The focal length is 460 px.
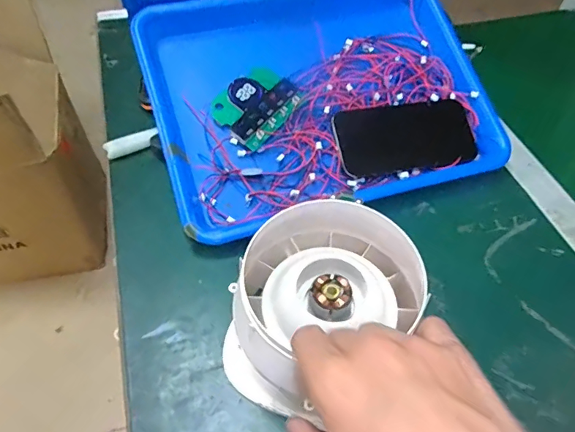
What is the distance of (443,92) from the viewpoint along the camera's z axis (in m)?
0.492

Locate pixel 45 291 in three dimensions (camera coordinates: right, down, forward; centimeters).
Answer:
(-60.9, 19.1, 115.9)

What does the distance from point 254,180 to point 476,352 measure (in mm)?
240

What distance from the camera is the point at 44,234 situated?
1.072 meters

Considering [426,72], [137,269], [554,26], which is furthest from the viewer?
[554,26]

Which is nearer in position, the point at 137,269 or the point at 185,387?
the point at 185,387

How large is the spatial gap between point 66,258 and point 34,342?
210 mm

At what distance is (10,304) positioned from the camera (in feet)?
3.730

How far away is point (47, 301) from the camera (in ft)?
3.767

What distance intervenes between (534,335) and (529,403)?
0.188 feet

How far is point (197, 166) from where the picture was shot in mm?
430

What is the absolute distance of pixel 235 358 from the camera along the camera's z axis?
1.126 ft

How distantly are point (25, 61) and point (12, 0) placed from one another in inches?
5.82

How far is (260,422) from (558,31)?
0.768 m

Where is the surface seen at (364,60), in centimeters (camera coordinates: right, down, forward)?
(8.3, -16.6, 49.2)

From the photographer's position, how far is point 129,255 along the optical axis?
1.306 feet

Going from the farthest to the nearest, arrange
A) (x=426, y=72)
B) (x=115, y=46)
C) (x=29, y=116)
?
1. (x=29, y=116)
2. (x=115, y=46)
3. (x=426, y=72)

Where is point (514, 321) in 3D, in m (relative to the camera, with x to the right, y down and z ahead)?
(0.184, 0.086, 0.372)

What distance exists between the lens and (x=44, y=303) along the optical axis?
1.145 meters

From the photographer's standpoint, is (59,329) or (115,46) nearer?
(115,46)

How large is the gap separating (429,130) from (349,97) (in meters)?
0.105

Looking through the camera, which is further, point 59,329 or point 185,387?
point 59,329

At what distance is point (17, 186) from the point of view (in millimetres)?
946
